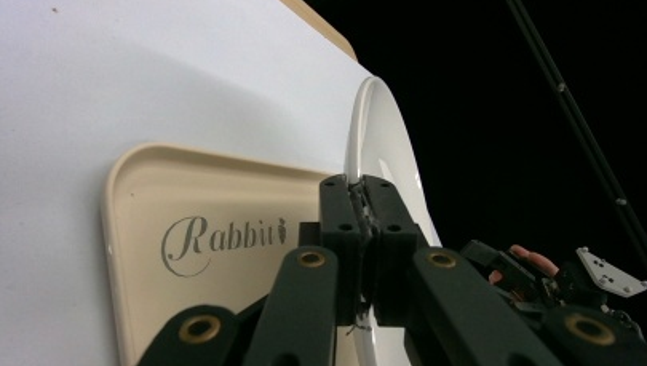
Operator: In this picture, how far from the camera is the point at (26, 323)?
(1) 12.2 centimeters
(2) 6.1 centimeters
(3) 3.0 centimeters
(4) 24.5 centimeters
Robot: (1) 12.2 centimeters
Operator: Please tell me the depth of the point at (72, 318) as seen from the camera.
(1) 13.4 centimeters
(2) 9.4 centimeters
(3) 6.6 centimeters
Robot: (1) 13.4 centimeters
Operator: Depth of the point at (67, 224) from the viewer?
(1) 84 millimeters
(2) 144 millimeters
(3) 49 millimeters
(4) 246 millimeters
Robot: (2) 144 millimeters
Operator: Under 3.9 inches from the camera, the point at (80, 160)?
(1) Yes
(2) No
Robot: (2) No
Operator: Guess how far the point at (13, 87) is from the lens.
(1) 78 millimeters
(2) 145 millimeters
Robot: (2) 145 millimeters
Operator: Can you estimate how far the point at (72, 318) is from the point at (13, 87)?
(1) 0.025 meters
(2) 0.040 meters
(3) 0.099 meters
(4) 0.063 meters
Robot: (3) 0.099 meters
